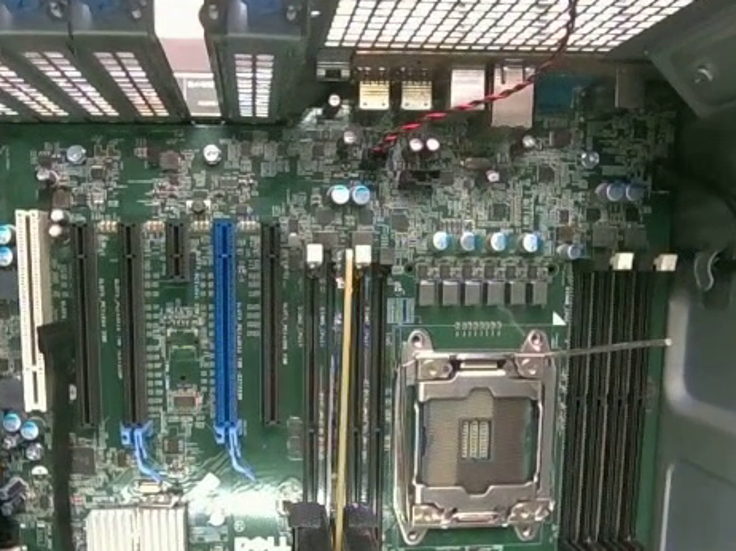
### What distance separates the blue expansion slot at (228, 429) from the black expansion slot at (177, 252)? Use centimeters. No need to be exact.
Best guess: 8 cm.

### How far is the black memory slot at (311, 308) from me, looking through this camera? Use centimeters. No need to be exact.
29 cm, roughly.

